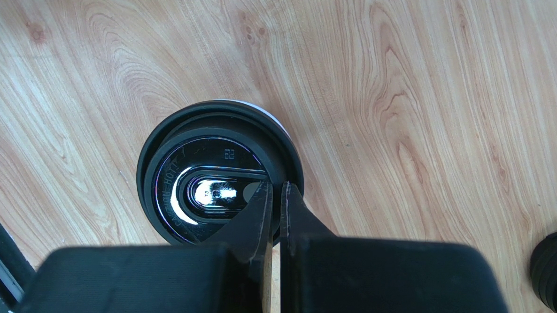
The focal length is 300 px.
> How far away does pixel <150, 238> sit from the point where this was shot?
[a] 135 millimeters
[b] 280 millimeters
b
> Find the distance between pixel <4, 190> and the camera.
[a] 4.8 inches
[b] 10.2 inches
b
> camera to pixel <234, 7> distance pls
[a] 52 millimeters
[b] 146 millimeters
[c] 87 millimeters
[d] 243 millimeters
d
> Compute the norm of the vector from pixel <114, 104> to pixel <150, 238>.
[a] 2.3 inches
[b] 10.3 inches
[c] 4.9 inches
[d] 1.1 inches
c
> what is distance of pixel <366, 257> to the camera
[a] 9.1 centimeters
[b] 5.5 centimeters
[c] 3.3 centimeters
c
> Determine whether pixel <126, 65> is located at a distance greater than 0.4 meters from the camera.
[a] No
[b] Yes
a
